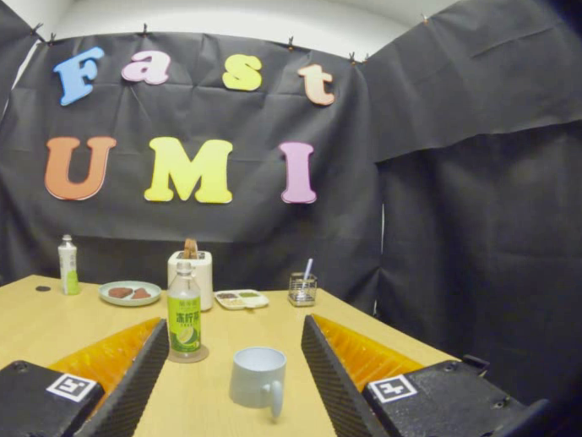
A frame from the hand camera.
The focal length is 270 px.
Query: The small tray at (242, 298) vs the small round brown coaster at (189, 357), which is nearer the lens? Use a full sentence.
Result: From the camera's viewpoint, the closer of the small tray at (242, 298) and the small round brown coaster at (189, 357) is the small round brown coaster.
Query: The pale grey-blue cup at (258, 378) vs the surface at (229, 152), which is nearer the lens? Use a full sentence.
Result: From the camera's viewpoint, the closer of the pale grey-blue cup at (258, 378) and the surface at (229, 152) is the pale grey-blue cup at (258, 378).
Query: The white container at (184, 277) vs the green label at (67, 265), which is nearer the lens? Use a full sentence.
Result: From the camera's viewpoint, the closer of the white container at (184, 277) and the green label at (67, 265) is the white container.
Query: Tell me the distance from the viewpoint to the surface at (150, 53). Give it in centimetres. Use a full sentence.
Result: Along the camera's viewing axis, the surface at (150, 53) is 93.3 centimetres out.
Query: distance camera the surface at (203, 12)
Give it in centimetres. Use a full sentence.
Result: The z-distance from the camera to the surface at (203, 12) is 105.0 centimetres.
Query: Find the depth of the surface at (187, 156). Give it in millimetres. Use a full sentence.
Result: From the lens, the surface at (187, 156) is about 994 millimetres away.
